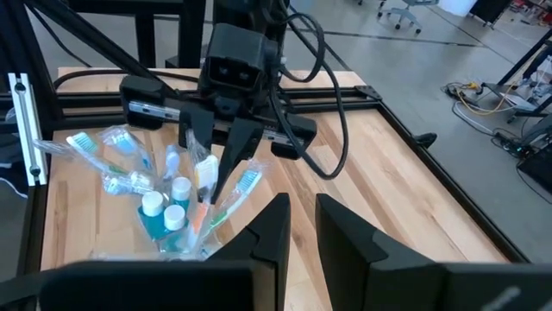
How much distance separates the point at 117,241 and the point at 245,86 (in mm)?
277

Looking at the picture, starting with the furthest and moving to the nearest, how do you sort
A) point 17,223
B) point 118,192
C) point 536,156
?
1. point 536,156
2. point 17,223
3. point 118,192

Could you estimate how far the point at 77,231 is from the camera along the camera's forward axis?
363 mm

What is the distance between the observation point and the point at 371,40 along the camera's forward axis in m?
3.770

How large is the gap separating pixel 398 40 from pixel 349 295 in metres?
4.687

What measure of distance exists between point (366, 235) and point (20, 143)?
1.729 feet

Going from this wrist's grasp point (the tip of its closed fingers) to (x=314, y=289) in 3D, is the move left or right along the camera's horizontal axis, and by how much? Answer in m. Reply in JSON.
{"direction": "right", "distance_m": 0.044}

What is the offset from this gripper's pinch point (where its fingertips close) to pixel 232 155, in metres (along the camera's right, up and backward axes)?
(-0.049, 0.019, -0.137)

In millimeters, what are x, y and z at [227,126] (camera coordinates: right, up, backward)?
(-47, 29, -268)

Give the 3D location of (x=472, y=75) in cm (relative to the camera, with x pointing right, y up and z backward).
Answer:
(271.9, 111.9, -383.2)

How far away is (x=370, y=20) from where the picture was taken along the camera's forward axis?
4328 millimetres

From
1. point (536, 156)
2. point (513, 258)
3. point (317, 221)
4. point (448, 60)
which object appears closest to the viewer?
point (317, 221)

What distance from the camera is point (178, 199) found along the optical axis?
331 mm

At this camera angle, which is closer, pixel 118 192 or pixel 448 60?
pixel 118 192

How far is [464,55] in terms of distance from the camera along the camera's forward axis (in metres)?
4.334

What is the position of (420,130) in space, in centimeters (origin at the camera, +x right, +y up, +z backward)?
(132.4, 24.2, -254.5)

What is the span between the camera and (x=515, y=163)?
2574 millimetres

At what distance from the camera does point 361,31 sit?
390.5cm

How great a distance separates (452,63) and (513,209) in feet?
8.623

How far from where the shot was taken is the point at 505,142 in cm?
274.4

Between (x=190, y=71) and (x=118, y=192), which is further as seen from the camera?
(x=190, y=71)

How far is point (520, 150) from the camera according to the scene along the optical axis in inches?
105.09

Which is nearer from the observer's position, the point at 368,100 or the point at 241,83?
the point at 241,83

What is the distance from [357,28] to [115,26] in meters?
3.061

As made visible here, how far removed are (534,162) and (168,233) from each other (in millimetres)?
3239

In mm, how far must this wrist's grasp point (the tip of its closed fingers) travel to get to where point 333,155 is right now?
502

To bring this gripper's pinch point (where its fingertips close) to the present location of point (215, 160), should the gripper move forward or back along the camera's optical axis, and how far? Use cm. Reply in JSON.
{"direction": "forward", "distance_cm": 9.4}
